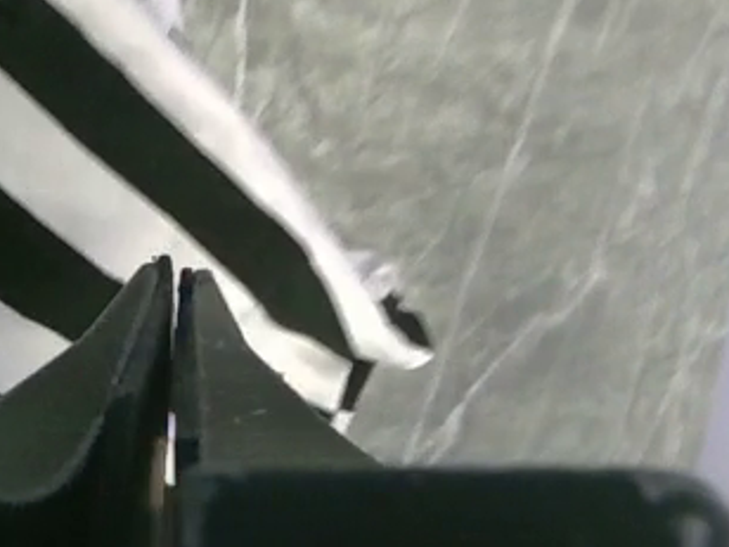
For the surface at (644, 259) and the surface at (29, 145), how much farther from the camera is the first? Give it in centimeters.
37.2 centimetres
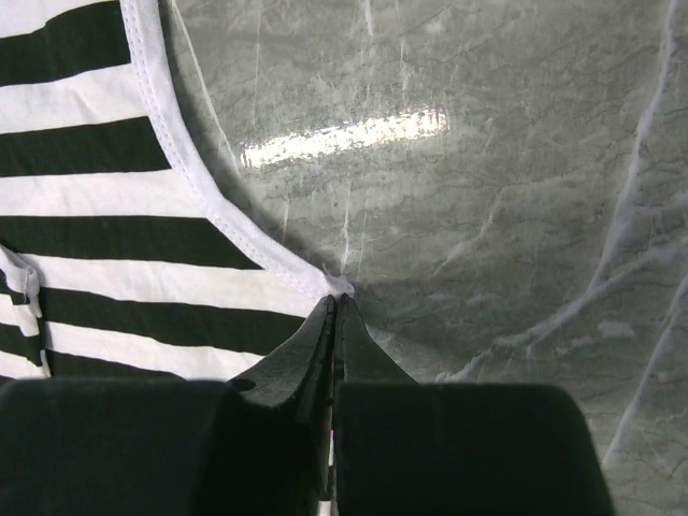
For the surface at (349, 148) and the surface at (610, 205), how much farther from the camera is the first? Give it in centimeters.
2.2 centimetres
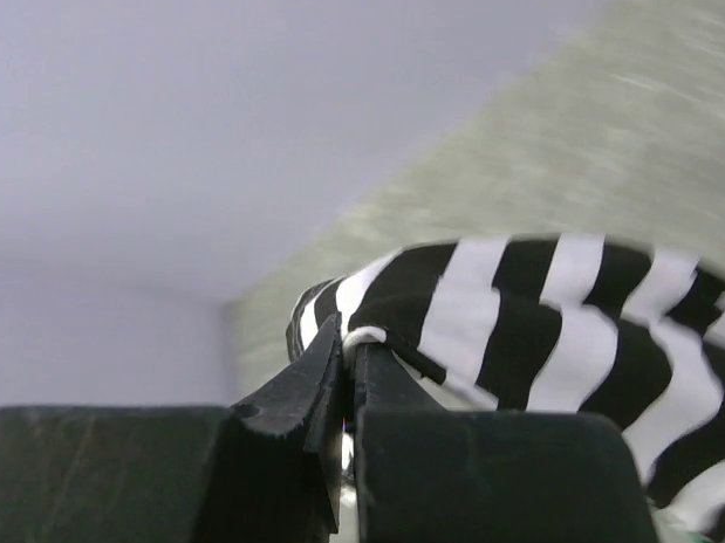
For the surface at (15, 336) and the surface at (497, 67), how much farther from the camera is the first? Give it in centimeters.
19.5 centimetres
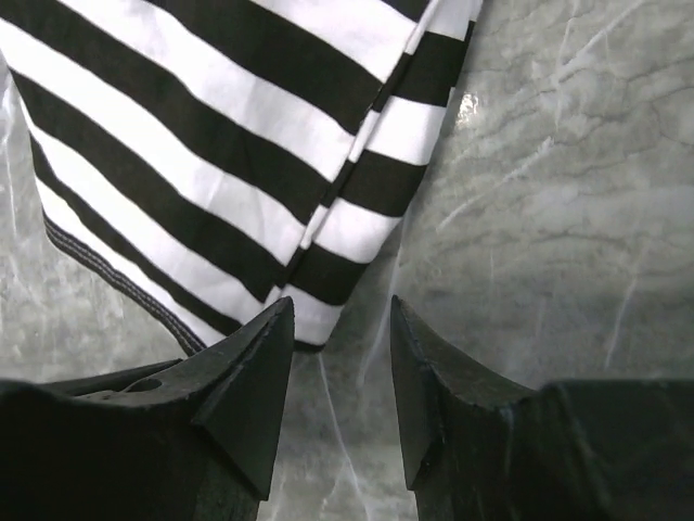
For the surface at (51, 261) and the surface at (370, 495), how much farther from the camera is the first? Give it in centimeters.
7.2 centimetres
